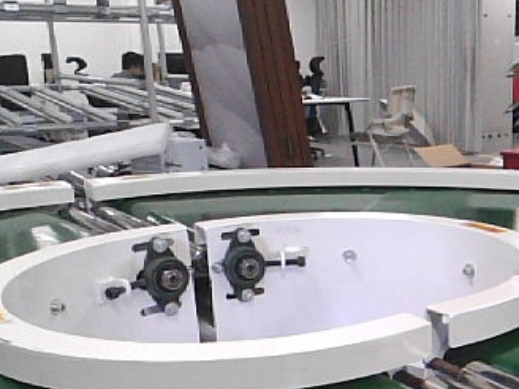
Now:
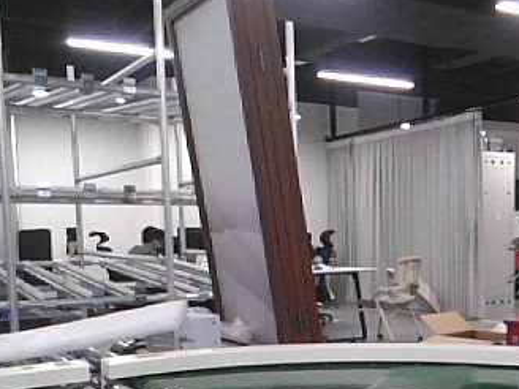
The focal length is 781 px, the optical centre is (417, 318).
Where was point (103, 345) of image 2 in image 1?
[87, 170]
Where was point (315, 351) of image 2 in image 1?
[306, 175]
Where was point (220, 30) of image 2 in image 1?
out of view
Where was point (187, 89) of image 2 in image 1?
out of view
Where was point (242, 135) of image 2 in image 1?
out of view
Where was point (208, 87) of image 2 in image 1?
out of view
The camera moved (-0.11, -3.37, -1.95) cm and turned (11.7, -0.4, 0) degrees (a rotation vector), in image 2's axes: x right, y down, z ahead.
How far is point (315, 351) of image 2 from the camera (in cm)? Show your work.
Same point in image 1: (306, 175)
Lens distortion: small
Corrected for the turn = (306, 175) rotated by (-11.7, 0.4, 0) degrees = (313, 336)
Shift in y = 336 - 351 = -15 px
Pixels from centre = 336 - 318 = 18 px
Depth = (focal length * move down - pixels from centre * move ahead) / shift = (781 * (-3.37) - 18 * (-1.95)) / (-15) = (-2631.97 - (-35.1)) / (-15) = -2596.87 / (-15) = 173.1 cm
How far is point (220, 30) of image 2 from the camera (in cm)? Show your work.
Same point in image 1: out of view, so can't triangulate
Estimated depth: about 203.9 cm
